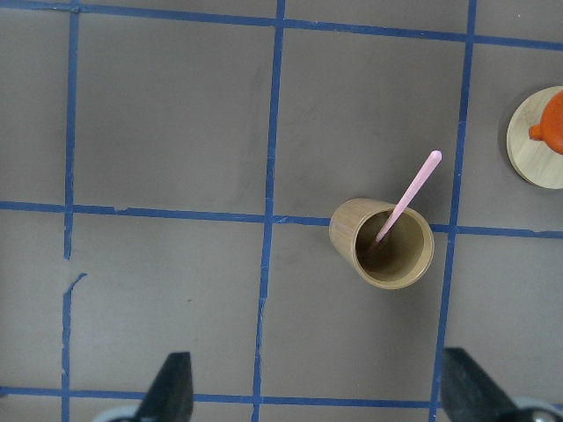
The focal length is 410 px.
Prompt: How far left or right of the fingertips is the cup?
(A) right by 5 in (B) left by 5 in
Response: A

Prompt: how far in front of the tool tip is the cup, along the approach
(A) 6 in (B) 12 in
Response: B

